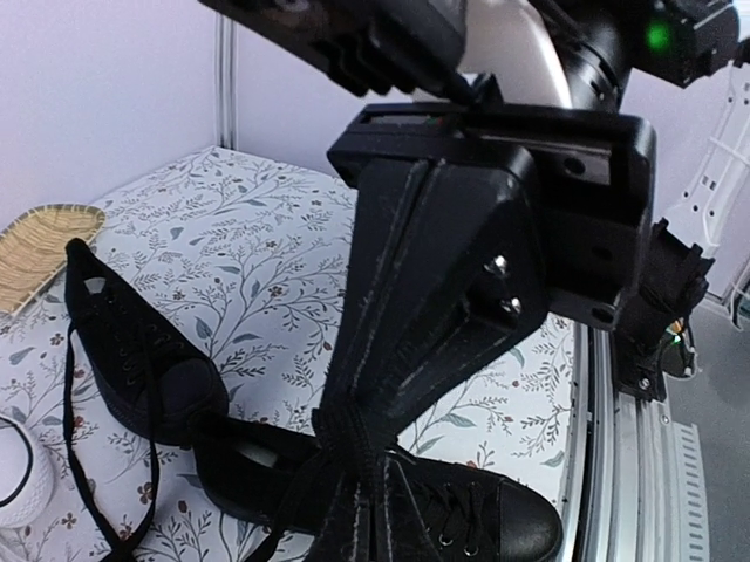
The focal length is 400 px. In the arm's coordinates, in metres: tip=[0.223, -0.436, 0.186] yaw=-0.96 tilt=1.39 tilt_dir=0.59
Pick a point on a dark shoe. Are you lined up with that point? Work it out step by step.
Dark shoe: at (125, 336)
Spot straight below the gripper: (373, 477)
Gap right in the picture ≈ -0.185 m
Gap up in the picture ≈ 0.151 m
Picture right, in the arm's axes = (cos(yaw), sin(yaw)) = (cos(-0.96), sin(-0.96)) = (0.574, -0.819)
Picture up, in the arm's axes = (-sin(yaw), cos(yaw)) = (0.819, 0.574)
Move = gap right × picture right + gap up × picture up = -0.185 × (0.574, -0.819) + 0.151 × (0.819, 0.574) = (0.017, 0.238) m
Goal = tip + move = (0.223, -0.436) + (0.017, 0.238) = (0.240, -0.198) m
Length of the move = √(0.017² + 0.238²) = 0.239 m
Lined up (within 0.02 m)? 0.239 ≥ 0.02, so no
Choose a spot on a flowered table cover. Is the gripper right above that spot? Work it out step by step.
Flowered table cover: at (230, 239)
Spot straight below the gripper: (373, 477)
Gap right in the picture ≈ -0.161 m
Gap up in the picture ≈ 0.374 m
Picture right, in the arm's axes = (cos(yaw), sin(yaw)) = (cos(-0.96), sin(-0.96)) = (0.574, -0.819)
Picture up, in the arm's axes = (-sin(yaw), cos(yaw)) = (0.819, 0.574)
Move = gap right × picture right + gap up × picture up = -0.161 × (0.574, -0.819) + 0.374 × (0.819, 0.574) = (0.214, 0.347) m
Goal = tip + move = (0.223, -0.436) + (0.214, 0.347) = (0.437, -0.089) m
Length of the move = √(0.214² + 0.347²) = 0.408 m
Lined up (within 0.02 m)? 0.408 ≥ 0.02, so no
